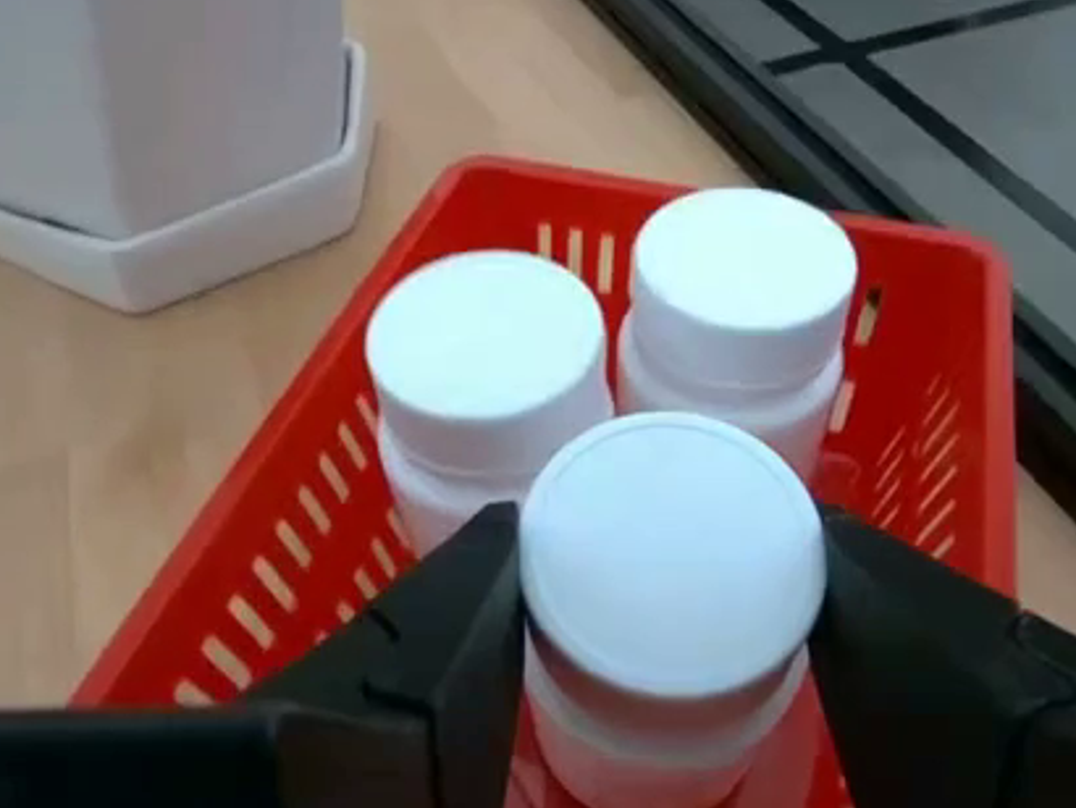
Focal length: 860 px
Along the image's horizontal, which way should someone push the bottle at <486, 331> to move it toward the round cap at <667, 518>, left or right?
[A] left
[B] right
[B]
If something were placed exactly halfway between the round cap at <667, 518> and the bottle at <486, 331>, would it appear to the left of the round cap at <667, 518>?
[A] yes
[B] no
[A]
